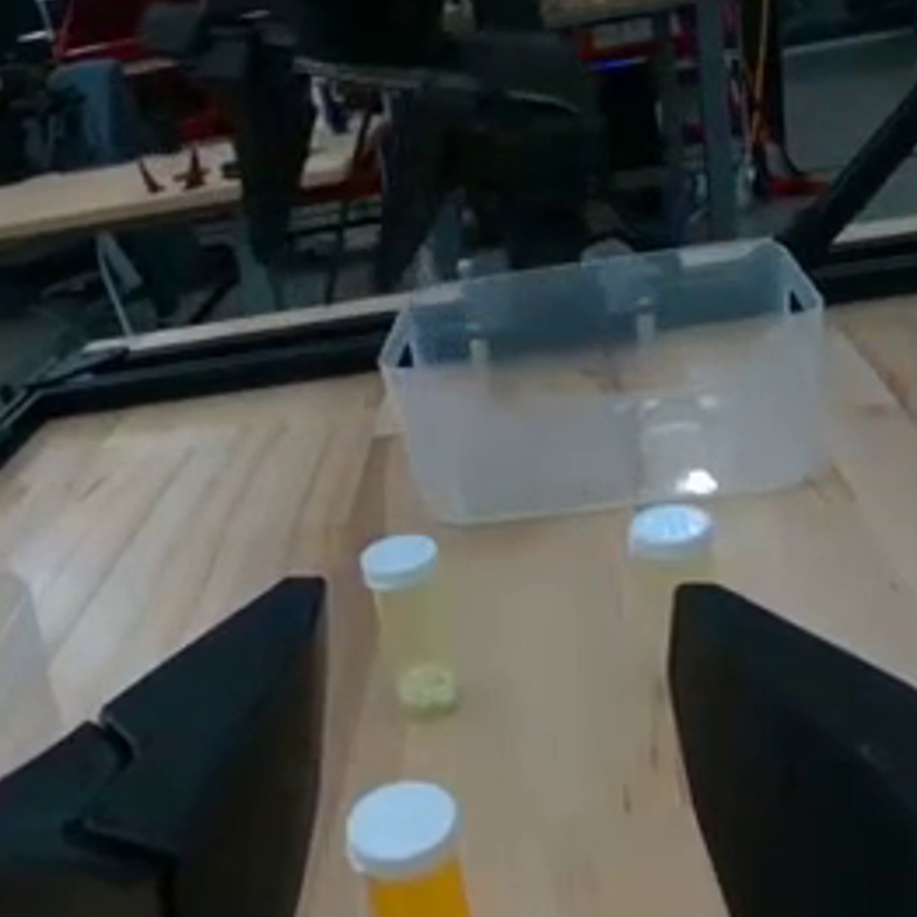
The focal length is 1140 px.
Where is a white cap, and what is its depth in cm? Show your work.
Pixel: (404, 810)
Endpoints: (348, 829), (456, 829)
Apparent size = 456 − 348 = 108 px
Physical size ≈ 2.6 cm
Distance = focal length × physical size / apparent size = 1140 × 2.6 / 108 = 27.4 cm
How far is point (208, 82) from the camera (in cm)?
44.2
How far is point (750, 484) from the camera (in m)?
0.511
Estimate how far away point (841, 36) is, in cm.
500.9
